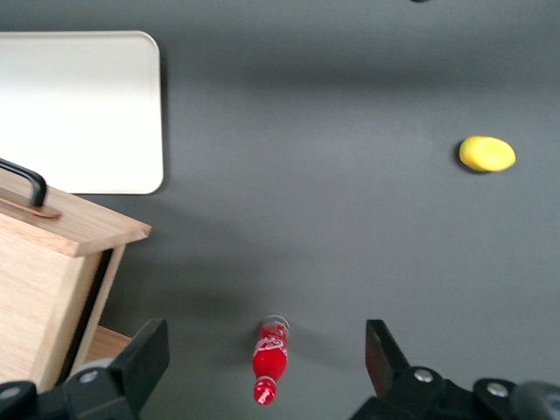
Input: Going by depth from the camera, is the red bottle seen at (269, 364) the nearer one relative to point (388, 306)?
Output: Yes.
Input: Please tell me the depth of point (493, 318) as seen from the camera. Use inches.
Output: Around 23.7 in.
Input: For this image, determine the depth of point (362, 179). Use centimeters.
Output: It's roughly 58.3 cm from the lens.
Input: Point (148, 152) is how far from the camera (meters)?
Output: Its depth is about 0.591 m.
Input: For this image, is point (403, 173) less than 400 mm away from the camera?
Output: No.
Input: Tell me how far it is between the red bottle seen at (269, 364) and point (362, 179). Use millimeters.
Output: roughly 331 mm
